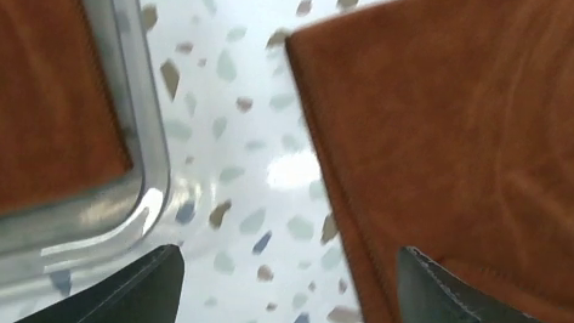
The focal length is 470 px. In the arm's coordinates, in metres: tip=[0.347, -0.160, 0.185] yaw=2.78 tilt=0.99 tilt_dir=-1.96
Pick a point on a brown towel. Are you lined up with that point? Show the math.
Brown towel: pixel (18, 131)
Going straight down, the gripper lands at: (285, 250)
Gap right in the image ≈ -0.160 m
Gap up in the image ≈ 0.069 m
Image right, in the arm's axes = (cos(yaw), sin(yaw)) = (cos(2.78), sin(2.78)) = (-0.935, 0.354)
Image up, in the arm's axes = (-sin(yaw), cos(yaw)) = (-0.354, -0.935)
Move = gap right × image right + gap up × image up = -0.160 × (-0.935, 0.354) + 0.069 × (-0.354, -0.935) = (0.125, -0.121) m
Target = tip + move = (0.347, -0.160) + (0.125, -0.121) = (0.472, -0.281) m
Length of the move = √(0.125² + (-0.121)²) = 0.174 m
Lined up (within 0.02 m)? 0.174 ≥ 0.02, so no
